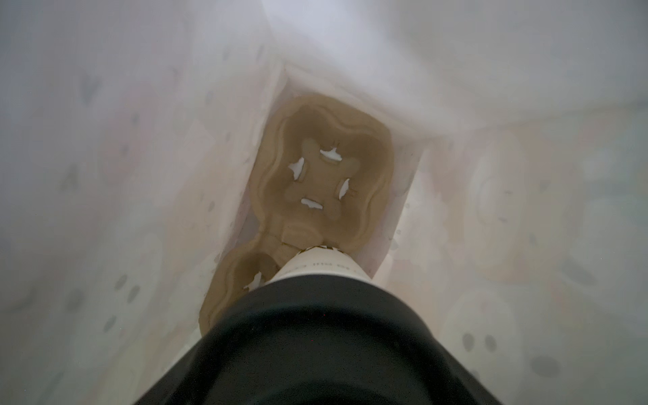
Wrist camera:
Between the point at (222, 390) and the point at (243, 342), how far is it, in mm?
about 11 mm

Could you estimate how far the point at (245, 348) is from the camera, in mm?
about 62 mm

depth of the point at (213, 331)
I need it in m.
about 0.068 m

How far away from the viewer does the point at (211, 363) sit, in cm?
about 6.4 cm

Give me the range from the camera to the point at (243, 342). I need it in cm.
about 6.4 cm

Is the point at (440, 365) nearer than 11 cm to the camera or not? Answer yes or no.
yes

